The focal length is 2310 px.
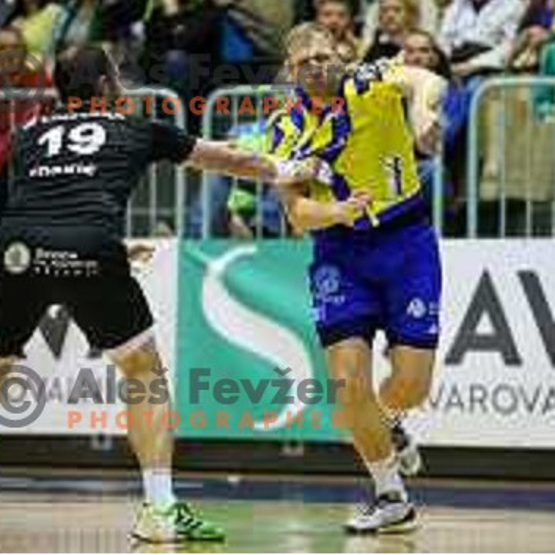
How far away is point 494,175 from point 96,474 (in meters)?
2.64

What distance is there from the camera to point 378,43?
11857 millimetres

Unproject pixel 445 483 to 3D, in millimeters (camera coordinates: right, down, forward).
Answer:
(867, 1061, 11903)

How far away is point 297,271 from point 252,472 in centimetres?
110

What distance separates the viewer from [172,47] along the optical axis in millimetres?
12401

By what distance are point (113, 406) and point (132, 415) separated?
11.1 feet

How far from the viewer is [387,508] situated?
9.63 meters

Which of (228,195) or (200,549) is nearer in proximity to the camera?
(200,549)

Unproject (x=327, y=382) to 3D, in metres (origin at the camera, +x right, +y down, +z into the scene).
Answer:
(0.27, 0.56, 12.27)

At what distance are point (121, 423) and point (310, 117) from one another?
3.39m

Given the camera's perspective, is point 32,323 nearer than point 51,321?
Yes

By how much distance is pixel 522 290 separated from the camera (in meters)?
11.9

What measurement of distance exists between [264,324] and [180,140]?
3.35 metres

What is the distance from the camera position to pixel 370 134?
954cm

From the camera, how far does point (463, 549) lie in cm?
916

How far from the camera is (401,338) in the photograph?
31.6 ft

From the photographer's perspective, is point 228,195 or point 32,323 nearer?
point 32,323

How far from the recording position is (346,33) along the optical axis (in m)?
12.0

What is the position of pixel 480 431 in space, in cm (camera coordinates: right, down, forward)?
(105, 80, 1198)

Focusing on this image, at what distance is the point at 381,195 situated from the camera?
958cm

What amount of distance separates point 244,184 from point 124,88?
0.84 metres
